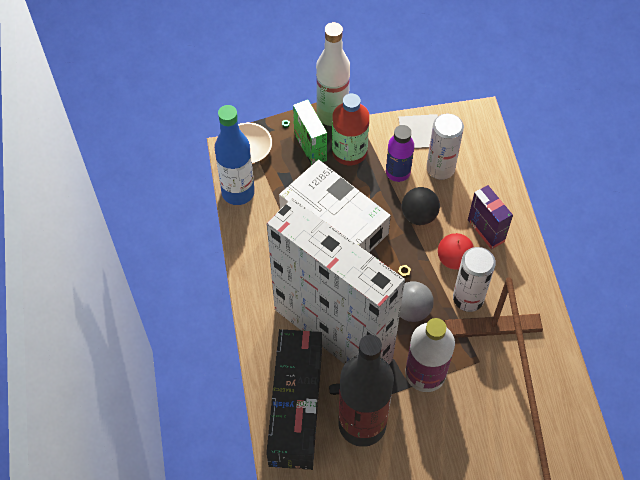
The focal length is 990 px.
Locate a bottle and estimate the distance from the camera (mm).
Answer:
(400, 154), 1727 mm

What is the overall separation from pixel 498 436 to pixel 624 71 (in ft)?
6.141

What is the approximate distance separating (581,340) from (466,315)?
1.080m

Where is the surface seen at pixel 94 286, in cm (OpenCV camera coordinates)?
(-39.8, 8.2, 175.7)

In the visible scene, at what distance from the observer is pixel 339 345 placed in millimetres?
1574

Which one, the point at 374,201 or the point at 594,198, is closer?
the point at 374,201

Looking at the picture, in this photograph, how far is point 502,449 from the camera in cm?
155.0

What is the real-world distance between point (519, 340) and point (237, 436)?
1217mm

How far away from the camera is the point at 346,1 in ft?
10.654

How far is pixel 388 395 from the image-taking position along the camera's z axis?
1.403m

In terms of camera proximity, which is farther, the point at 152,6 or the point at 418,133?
the point at 152,6

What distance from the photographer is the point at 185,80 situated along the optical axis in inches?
121.38

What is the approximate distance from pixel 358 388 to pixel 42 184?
0.529 m

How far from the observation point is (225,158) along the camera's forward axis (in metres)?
1.656

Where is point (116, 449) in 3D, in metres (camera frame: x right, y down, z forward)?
(-0.352, 0.362, 1.720)

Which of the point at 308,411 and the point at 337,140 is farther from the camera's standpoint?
the point at 337,140

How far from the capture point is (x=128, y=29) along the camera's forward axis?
3188mm

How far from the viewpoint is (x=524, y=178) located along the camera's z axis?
2898 mm
